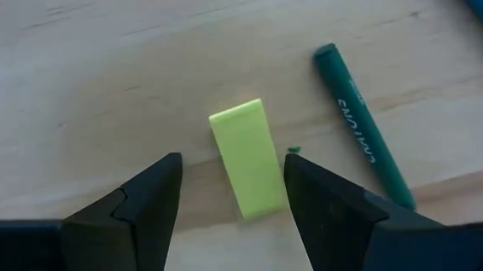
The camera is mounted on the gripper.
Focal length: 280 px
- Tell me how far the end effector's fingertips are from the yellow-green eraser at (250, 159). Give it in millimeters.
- 10 millimeters
